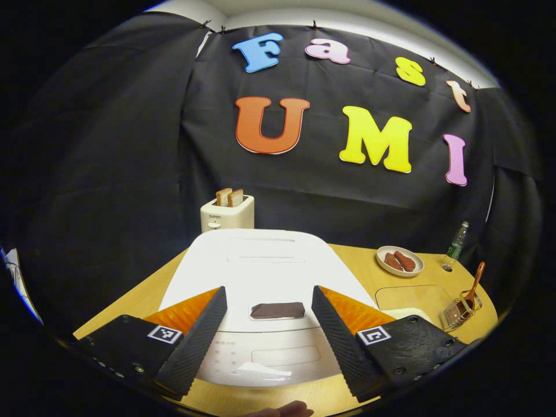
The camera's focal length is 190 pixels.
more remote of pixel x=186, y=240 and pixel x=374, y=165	Pixel x=186, y=240
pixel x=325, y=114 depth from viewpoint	25 in
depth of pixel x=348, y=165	27 in
